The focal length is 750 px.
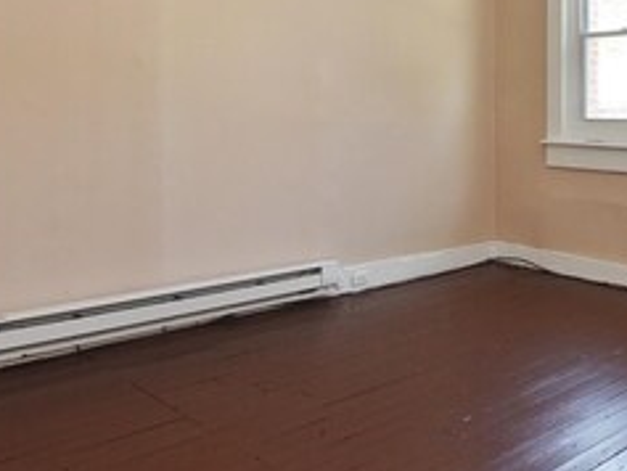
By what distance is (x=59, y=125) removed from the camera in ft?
11.6

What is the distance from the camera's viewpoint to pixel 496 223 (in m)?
5.42

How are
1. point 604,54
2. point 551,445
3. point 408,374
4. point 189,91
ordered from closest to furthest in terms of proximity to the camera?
point 551,445 → point 408,374 → point 189,91 → point 604,54

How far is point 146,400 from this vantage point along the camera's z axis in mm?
3135

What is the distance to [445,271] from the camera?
202 inches

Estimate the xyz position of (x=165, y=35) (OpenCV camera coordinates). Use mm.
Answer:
(-718, -1004, 3763)

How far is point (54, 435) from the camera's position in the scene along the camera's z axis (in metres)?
2.86

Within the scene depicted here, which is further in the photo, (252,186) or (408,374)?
(252,186)

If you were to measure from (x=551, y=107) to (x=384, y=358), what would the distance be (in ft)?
7.81

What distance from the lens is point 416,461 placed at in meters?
2.50

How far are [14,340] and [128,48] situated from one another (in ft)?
4.48

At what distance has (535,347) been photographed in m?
3.53

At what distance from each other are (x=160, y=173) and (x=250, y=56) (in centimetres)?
79

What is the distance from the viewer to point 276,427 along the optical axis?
2.83m

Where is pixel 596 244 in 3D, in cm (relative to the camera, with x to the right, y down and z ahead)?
(187, 6, 479)

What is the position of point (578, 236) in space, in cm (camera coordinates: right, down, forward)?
(179, 1, 490)

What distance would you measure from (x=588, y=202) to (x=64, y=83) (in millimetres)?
3238

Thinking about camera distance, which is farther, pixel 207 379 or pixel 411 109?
pixel 411 109

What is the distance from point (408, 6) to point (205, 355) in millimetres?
2507

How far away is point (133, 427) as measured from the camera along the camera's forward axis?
2.89 meters

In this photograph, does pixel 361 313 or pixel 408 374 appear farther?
pixel 361 313

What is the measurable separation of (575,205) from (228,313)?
238 centimetres

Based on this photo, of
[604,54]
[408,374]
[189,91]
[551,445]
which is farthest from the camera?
[604,54]
